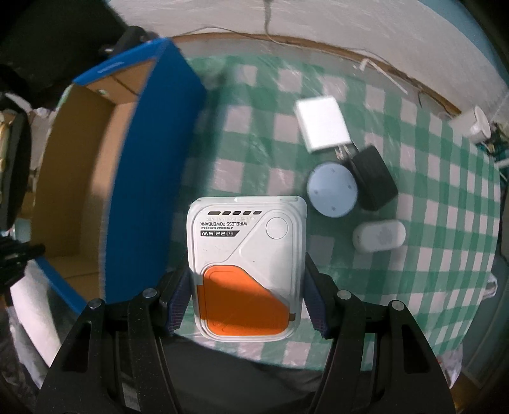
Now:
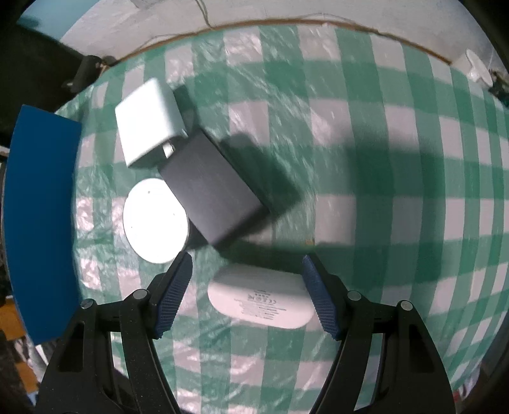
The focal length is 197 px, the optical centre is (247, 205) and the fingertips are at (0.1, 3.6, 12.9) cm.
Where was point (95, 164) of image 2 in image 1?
[251, 134]
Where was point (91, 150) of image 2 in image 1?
[246, 120]
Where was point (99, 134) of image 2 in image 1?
[255, 109]
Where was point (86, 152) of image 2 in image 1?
[237, 119]
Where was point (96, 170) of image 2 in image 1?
[252, 139]
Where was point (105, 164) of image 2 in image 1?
[263, 137]
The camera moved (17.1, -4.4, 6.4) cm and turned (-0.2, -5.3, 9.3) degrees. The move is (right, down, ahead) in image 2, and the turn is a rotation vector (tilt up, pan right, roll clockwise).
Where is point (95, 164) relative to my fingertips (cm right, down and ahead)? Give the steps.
Same point in image 1: (251, 134)
Lens distortion: too large to triangulate
Depth by eye ≈ 16.1 cm
Right of the camera ≈ -16.3 cm
Down from the camera ≈ -4.3 cm
From the fingertips = (right, down, depth) - fingertips = (-16.3, -4.3, 16.1) - (0.1, 3.6, 12.9) = (-16.4, -7.9, 3.2) cm
Would closing now pinch that exact spot? no
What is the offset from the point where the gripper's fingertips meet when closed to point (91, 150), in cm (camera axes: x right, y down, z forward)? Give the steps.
Same point in image 1: (246, 120)
Lens distortion: too large to triangulate
Depth by eye ≈ 16.1 cm
Right of the camera ≈ -17.3 cm
Down from the camera ≈ -6.0 cm
From the fingertips = (right, down, depth) - fingertips = (-17.3, -6.0, 16.1) - (0.1, 3.6, 12.9) = (-17.4, -9.6, 3.2) cm
Would closing now pinch that exact spot? no
